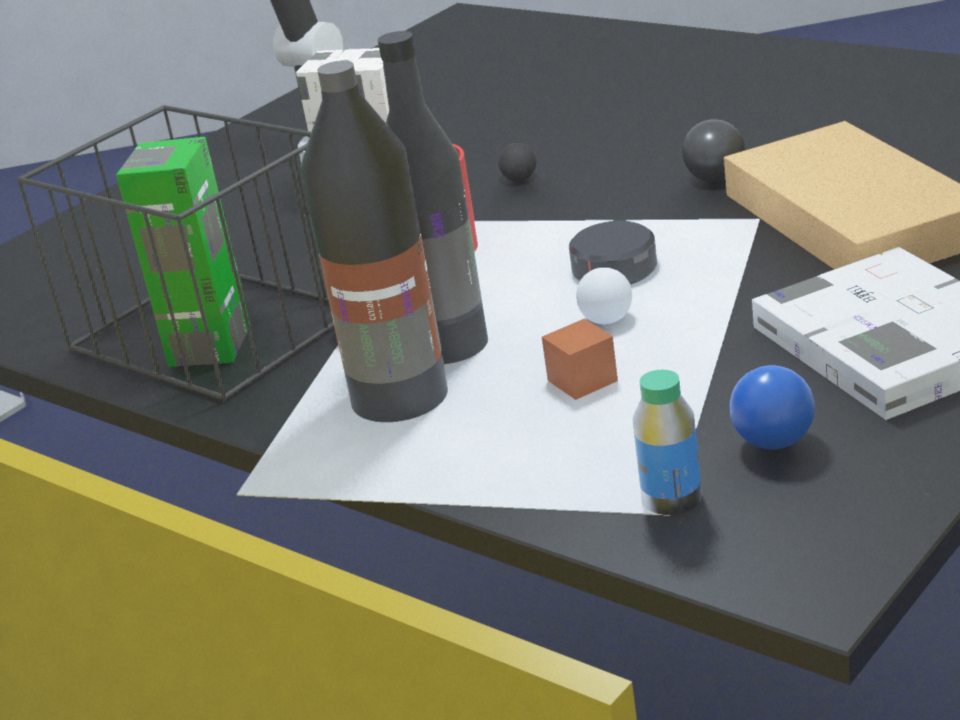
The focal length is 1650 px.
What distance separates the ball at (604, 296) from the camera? 4.9 ft
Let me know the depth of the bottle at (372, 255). 4.5 ft
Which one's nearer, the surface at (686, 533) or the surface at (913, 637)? the surface at (686, 533)
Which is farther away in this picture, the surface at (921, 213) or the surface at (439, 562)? the surface at (439, 562)
